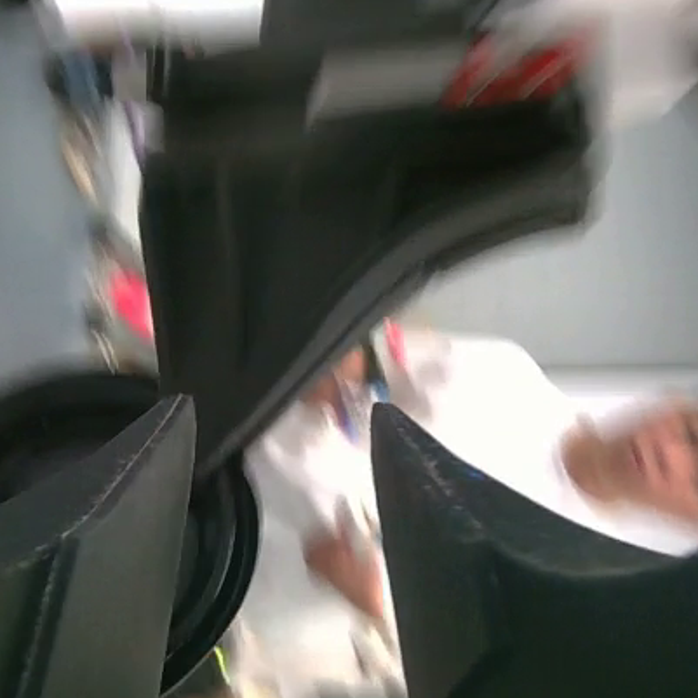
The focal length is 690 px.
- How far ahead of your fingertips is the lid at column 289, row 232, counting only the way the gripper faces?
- About 3.3 cm.
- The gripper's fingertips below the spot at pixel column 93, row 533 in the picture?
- No.
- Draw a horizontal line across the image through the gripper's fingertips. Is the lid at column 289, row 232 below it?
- No.
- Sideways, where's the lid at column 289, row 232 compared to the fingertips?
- Right by 0.2 cm.
